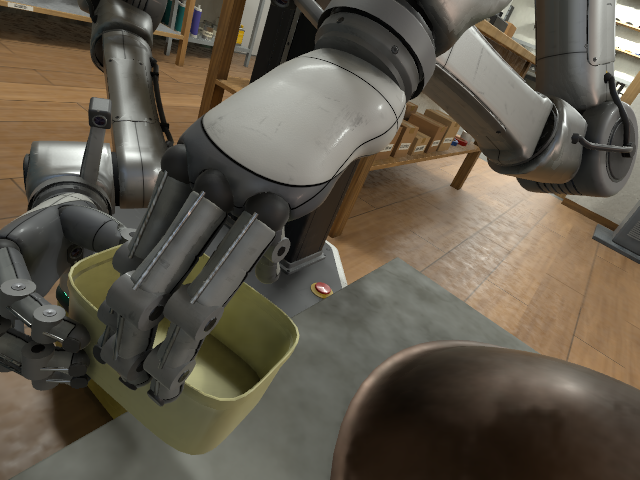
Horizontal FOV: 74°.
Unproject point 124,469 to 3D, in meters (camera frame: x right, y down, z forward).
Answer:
(-0.136, 0.160, 0.298)

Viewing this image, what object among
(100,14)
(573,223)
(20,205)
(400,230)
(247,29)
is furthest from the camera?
(247,29)

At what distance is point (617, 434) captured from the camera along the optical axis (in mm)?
336

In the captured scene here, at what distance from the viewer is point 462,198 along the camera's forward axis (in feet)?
8.729

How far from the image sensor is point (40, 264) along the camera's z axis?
301mm

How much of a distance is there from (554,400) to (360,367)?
18.6cm

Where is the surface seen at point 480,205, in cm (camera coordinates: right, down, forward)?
(100.4, -21.6, 267.1)

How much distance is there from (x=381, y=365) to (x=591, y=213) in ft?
11.966

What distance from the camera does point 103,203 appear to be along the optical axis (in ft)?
1.257

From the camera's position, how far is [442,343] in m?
0.555

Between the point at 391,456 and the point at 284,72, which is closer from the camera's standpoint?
the point at 284,72

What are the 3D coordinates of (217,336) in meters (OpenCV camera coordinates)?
(-0.075, 0.071, 0.312)

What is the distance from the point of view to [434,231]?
2.034 m

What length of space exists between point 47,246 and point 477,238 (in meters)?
2.106

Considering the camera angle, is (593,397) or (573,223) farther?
(573,223)

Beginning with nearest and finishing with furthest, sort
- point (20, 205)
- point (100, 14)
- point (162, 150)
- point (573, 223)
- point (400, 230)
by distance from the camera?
1. point (162, 150)
2. point (100, 14)
3. point (20, 205)
4. point (400, 230)
5. point (573, 223)

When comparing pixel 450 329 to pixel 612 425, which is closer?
pixel 612 425

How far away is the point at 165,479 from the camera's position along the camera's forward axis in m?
0.302

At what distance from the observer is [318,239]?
898mm

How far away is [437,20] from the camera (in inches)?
8.20

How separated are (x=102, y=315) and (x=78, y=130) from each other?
5.602 feet

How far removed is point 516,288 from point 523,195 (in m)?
1.758

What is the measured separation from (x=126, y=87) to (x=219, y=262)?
0.436 m
